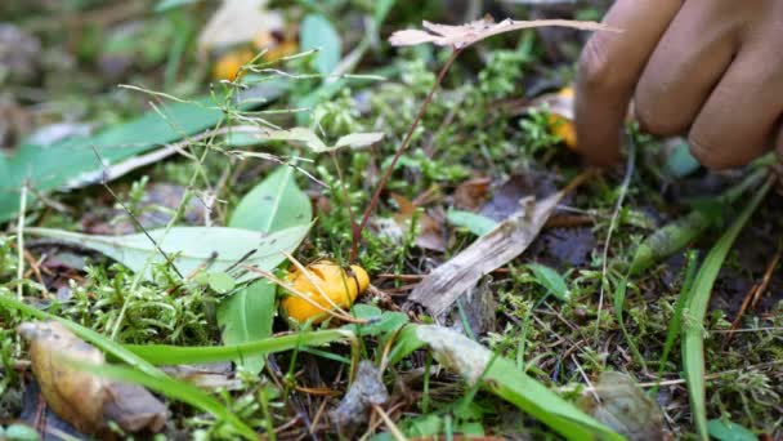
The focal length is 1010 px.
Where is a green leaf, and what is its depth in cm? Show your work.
Pixel: (189, 246)
Edges: (25, 231), (295, 246)
Apparent size = √((295 - 25)² + (246 - 231)²) = 270 px
Real size ≈ 7.4 cm
Depth = focal length · real size / apparent size = 1010 · 7.4 / 270 = 27.7 cm
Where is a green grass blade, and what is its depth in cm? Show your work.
Pixel: (233, 350)
Edges: (128, 350), (354, 337)
Apparent size = √((354 - 128)² + (350 - 337)²) = 226 px
Real size ≈ 5.4 cm
Depth = focal length · real size / apparent size = 1010 · 5.4 / 226 = 24.1 cm
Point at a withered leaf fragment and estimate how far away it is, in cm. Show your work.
Pixel: (479, 30)
Edges: (389, 38), (616, 30)
Apparent size = √((616 - 389)² + (38 - 30)²) = 227 px
Real size ≈ 5.5 cm
Depth = focal length · real size / apparent size = 1010 · 5.5 / 227 = 24.5 cm
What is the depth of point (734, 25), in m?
0.276
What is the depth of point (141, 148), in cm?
33.5
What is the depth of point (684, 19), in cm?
28.2
